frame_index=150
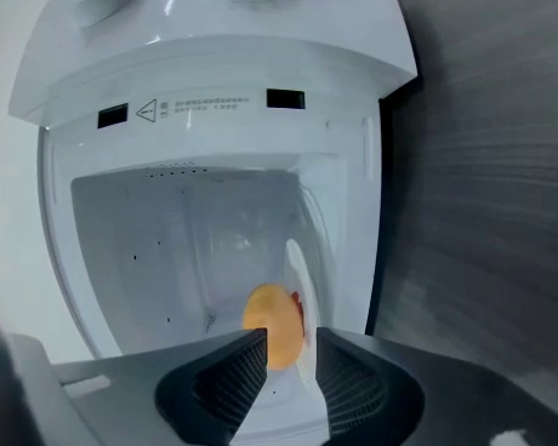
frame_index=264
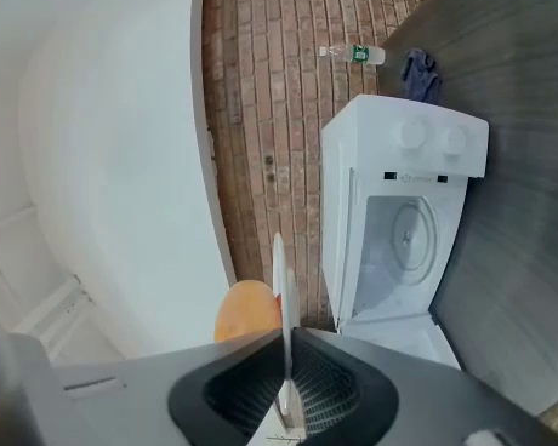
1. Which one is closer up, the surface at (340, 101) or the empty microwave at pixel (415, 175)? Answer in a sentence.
Measured from the camera, the closer of the surface at (340, 101) and the empty microwave at pixel (415, 175) is the empty microwave at pixel (415, 175).
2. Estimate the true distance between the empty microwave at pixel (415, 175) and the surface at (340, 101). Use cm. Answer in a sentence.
The 3D distance between the empty microwave at pixel (415, 175) and the surface at (340, 101) comes to 52.7cm.
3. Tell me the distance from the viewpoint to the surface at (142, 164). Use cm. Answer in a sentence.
The range from the camera to the surface at (142, 164) is 63.9cm.
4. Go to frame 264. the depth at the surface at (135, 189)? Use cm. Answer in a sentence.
The estimated depth of the surface at (135, 189) from the camera is 68.0cm.
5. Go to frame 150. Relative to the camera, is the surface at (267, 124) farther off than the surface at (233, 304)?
No.
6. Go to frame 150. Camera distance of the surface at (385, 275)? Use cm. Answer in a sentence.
From the lens, the surface at (385, 275) is about 14.2cm away.
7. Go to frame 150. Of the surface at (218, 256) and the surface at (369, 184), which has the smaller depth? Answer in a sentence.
Measured from the camera, the closer of the surface at (218, 256) and the surface at (369, 184) is the surface at (369, 184).
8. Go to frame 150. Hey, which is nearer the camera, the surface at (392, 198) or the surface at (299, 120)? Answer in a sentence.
Comparing the surface at (392, 198) with the surface at (299, 120), the nearer to the camera is the surface at (299, 120).
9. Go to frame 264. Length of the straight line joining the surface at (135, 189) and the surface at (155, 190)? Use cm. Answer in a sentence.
The vector from the surface at (135, 189) to the surface at (155, 190) has a length of 11.5cm.
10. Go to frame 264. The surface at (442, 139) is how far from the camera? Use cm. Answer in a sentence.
Along the camera's viewing axis, the surface at (442, 139) is 19.1cm out.
